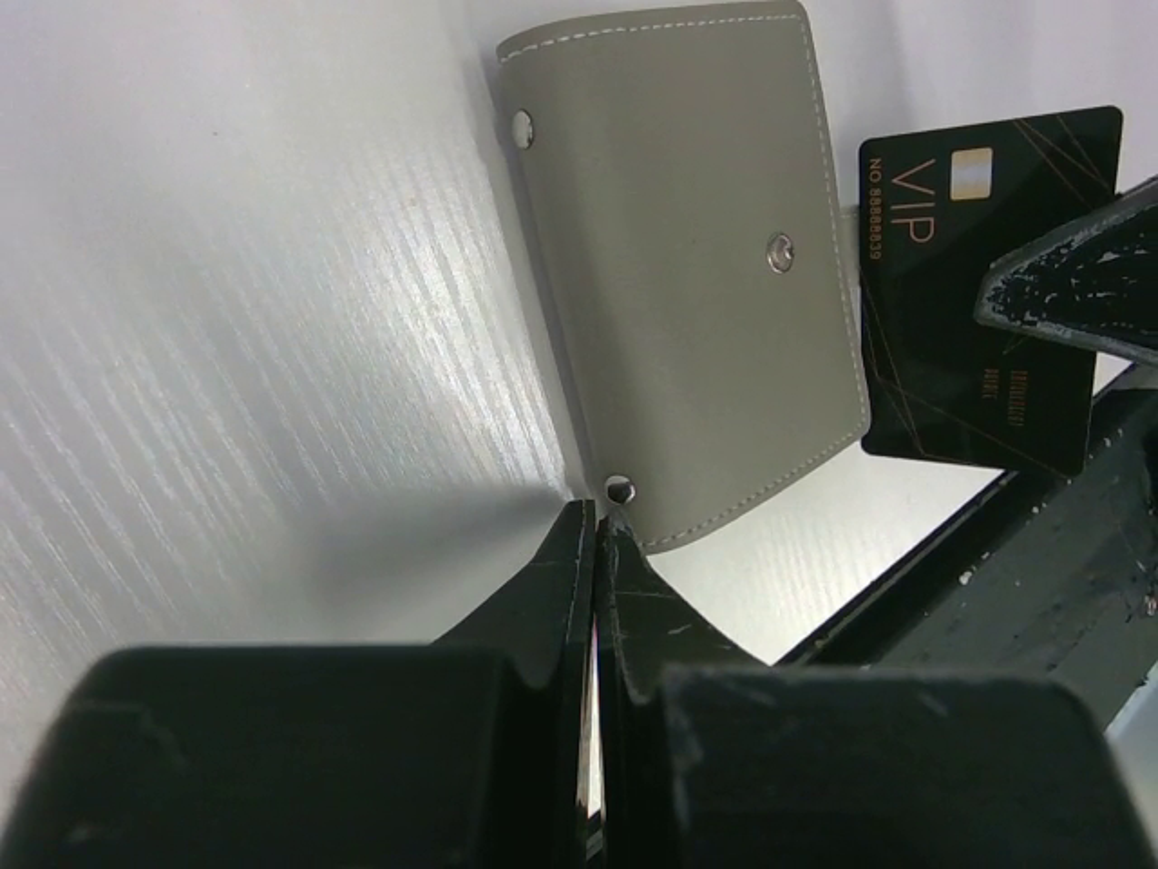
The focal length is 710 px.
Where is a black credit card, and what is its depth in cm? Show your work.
Pixel: (963, 390)
Edges: (956, 463), (992, 124)
Span in the image = √((992 - 956)² + (463 - 124)²) = 341 px
Real span ≈ 8.2 cm
Distance = focal length × real span / span in the image = 710 × 8.2 / 341 = 17.1 cm
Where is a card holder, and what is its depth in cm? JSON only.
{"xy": [670, 127], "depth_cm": 13.7}
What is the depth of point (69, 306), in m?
0.105
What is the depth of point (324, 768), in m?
0.030
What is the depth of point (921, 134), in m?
0.167
